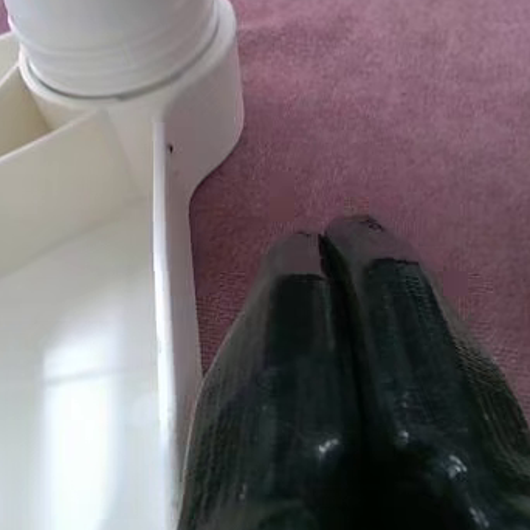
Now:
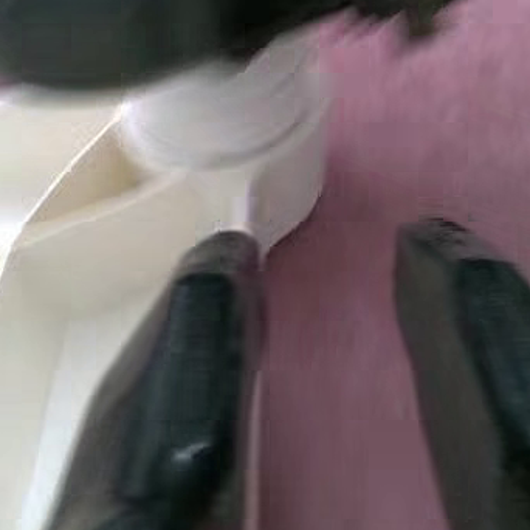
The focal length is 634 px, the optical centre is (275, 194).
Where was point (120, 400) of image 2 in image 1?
on the gripper
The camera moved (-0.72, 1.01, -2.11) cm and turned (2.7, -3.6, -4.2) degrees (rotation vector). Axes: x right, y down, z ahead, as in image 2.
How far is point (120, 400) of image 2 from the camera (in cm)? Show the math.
Match in image 1: it moves with the camera, so can't triangulate
Depth ≈ 6.3 cm
